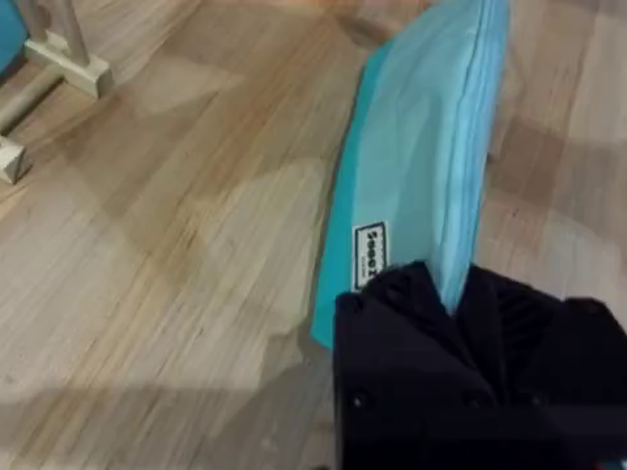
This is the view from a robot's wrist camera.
Checking: how far is the spot at [320, 97] from my camera right now (millimetres)?
Answer: I'd estimate 313 mm.
What distance is the spot at [12, 105] from the camera at (millimetres)?
Answer: 250 mm or so.
What's the distance to the spot at [290, 319] from the camera position (millimetres)?
Answer: 250 mm or so.
